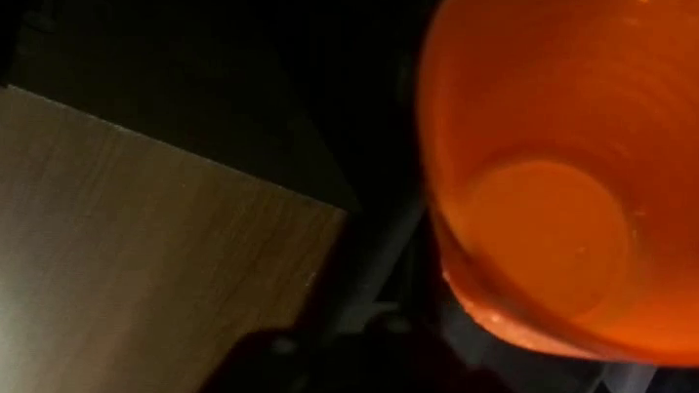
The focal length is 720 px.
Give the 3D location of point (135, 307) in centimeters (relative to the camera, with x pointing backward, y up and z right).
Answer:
(-75.3, -11.2, -21.3)

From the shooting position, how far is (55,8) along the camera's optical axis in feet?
2.789

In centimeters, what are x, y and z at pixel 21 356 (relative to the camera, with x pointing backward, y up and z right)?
(-74.6, -15.7, -31.7)

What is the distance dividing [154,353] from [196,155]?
23.7 cm

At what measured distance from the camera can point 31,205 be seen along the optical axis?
0.669 m

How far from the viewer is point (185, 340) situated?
78.9 centimetres

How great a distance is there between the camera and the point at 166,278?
74.6cm

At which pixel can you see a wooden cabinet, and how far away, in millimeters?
(55, 318), 733 millimeters

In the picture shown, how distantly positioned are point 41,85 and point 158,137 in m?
0.102

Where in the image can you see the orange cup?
[658, 131]

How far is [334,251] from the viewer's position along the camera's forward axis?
0.783 meters

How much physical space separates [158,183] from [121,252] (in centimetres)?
8.1

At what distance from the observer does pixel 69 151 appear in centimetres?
65.4

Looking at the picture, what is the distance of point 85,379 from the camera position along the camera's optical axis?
78.2 centimetres

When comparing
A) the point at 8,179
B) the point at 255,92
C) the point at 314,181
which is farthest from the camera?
the point at 255,92

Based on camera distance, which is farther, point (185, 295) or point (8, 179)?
point (185, 295)

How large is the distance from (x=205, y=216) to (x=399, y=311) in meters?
0.614

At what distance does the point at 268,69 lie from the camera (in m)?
1.106

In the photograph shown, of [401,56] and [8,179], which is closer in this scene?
[8,179]
